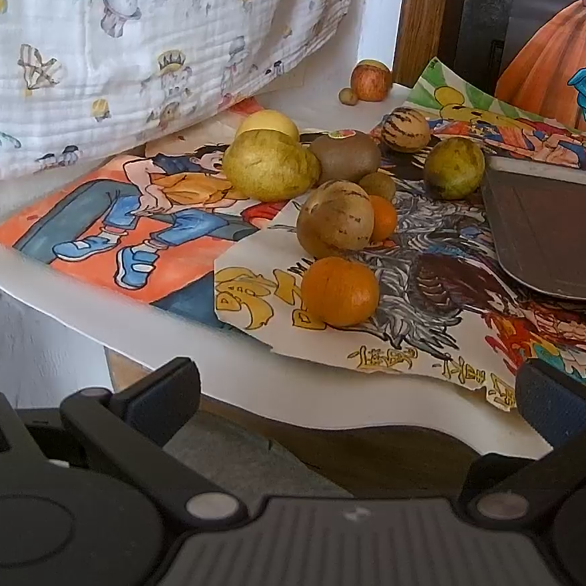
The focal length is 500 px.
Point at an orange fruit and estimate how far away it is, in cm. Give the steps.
Location: (340, 292)
Endpoints: (301, 292), (378, 292)
Size in pixels = 378 - 301 = 77 px
Real size ≈ 3.7 cm
Depth = focal length × real size / size in pixels = 500 × 3.7 / 77 = 24.0 cm
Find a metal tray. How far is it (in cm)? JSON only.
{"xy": [574, 235], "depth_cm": 39.9}
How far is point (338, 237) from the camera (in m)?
0.282
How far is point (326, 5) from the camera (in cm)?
59.4
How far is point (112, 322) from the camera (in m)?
0.220
